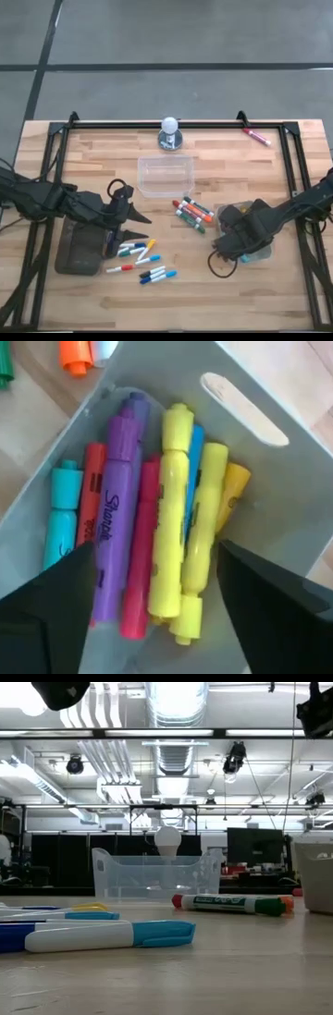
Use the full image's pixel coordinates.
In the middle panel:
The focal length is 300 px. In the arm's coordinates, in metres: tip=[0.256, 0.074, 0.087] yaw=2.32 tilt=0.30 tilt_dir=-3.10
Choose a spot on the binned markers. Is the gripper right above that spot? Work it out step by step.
Binned markers: pixel (158, 527)
Where the gripper would land: (128, 520)
Offset right in the picture ~ 0.017 m
Offset up in the picture ~ -0.005 m
Picture right, in the arm's axes = (cos(yaw), sin(yaw)) = (cos(2.32), sin(2.32)) = (-0.681, 0.732)
Picture up, in the arm's axes = (-sin(yaw), cos(yaw)) = (-0.732, -0.681)
Move = offset right * picture right + offset up * picture up = 0.017 * (-0.681, 0.732) + (-0.005) * (-0.732, -0.681) = (-0.008, 0.016) m
Target = tip + move = (0.256, 0.074) + (-0.008, 0.016) = (0.248, 0.090) m
Distance to move = sqrt((-0.008)**2 + 0.016**2) = 0.018 m
Lined up (within 0.02 m)? 0.018 < 0.02, so yes
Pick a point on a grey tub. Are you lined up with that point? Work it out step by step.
Grey tub: pixel (302, 498)
Where the gripper would land: (128, 520)
Offset right in the picture ~ 0.091 m
Offset up in the picture ~ 0.014 m
Picture right, in the arm's axes = (cos(yaw), sin(yaw)) = (cos(2.32), sin(2.32)) = (-0.681, 0.732)
Picture up, in the arm's axes = (-sin(yaw), cos(yaw)) = (-0.732, -0.681)
Move = offset right * picture right + offset up * picture up = 0.091 * (-0.681, 0.732) + 0.014 * (-0.732, -0.681) = (-0.072, 0.057) m
Target = tip + move = (0.256, 0.074) + (-0.072, 0.057) = (0.184, 0.131) m
Distance to move = sqrt((-0.072)**2 + 0.057**2) = 0.092 m
Lined up (within 0.02 m)? 0.092 >= 0.02, so no
